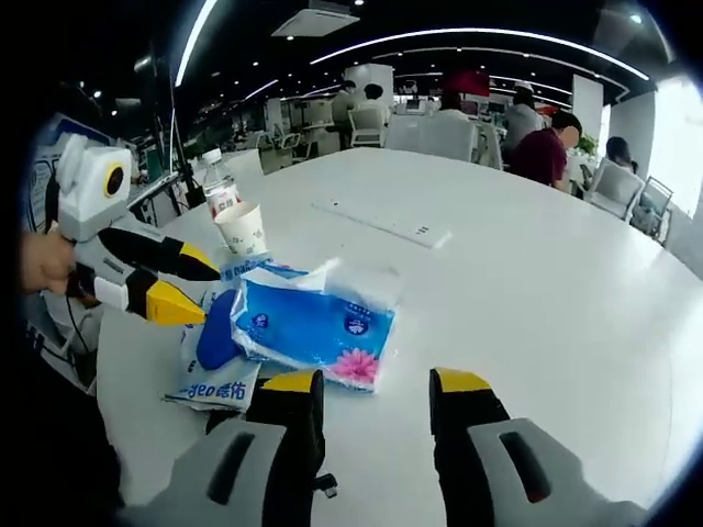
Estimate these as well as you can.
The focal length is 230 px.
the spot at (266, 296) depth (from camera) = 190 millimeters
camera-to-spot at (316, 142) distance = 4284 millimeters
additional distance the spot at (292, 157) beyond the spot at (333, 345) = 4103 millimeters
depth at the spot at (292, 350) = 183 millimeters
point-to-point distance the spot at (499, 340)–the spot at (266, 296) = 233 millimeters
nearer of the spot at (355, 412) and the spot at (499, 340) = the spot at (355, 412)
